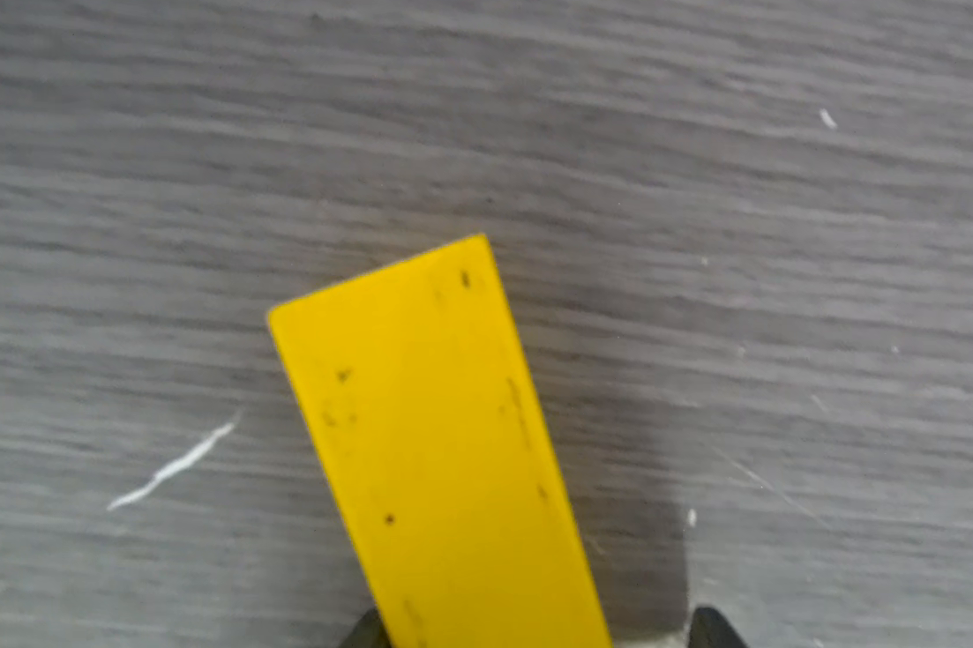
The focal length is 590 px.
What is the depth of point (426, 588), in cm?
7.6
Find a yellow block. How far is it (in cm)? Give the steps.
Location: (399, 348)
Endpoints: (376, 600), (579, 536)
Span in the image = √((579 − 376)² + (600 − 536)²) = 213 px
Physical span ≈ 2.7 cm
Depth = focal length × physical span ÷ span in the image = 590 × 2.7 ÷ 213 = 7.5 cm
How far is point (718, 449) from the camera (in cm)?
9.3
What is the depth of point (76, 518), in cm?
8.6
